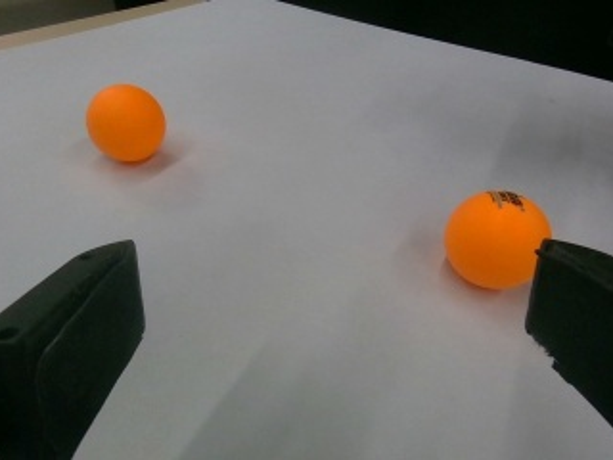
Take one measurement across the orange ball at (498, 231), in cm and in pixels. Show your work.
True size ≈ 3.8 cm
Opposite edges: (474, 282), (516, 194)
Apparent size = √((516 - 474)² + (282 - 194)²) = 98 px
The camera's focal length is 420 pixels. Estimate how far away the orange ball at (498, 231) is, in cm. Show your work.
Depth = focal length · true size / apparent size = 420 · 3.8 / 98 = 16.3 cm
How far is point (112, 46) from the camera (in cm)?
35.7
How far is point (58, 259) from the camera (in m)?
0.176
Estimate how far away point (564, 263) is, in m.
0.074
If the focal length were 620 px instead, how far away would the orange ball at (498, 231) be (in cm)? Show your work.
Depth = focal length · true size / apparent size = 620 · 3.8 / 98 = 24.0 cm
